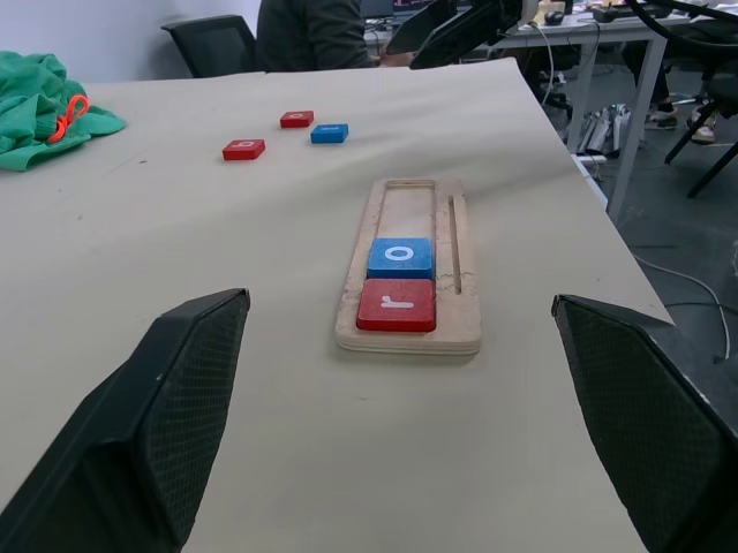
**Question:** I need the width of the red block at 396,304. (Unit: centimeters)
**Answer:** about 3.1 cm

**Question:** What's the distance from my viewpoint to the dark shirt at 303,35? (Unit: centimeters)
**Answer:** about 99.2 cm

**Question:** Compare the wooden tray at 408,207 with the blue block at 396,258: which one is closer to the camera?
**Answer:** the blue block

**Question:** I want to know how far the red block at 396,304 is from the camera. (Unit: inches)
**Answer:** about 7.5 in

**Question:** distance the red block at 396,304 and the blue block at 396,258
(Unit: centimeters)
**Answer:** about 3.4 cm

